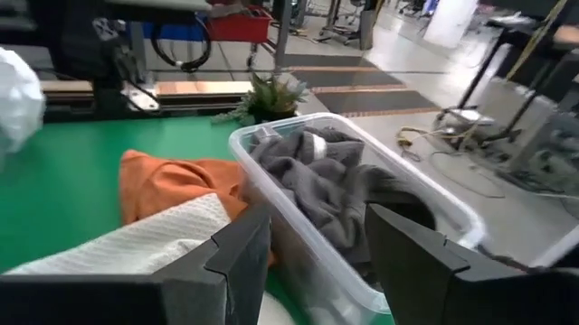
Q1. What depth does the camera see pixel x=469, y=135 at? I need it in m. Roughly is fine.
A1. 2.68 m

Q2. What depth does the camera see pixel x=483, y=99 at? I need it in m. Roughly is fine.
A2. 3.18 m

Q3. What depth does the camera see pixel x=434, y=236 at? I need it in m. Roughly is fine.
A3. 0.08 m

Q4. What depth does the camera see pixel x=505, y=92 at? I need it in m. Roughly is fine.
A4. 3.06 m

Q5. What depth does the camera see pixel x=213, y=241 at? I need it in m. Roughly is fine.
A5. 0.07 m

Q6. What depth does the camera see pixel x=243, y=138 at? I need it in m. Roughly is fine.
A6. 0.35 m

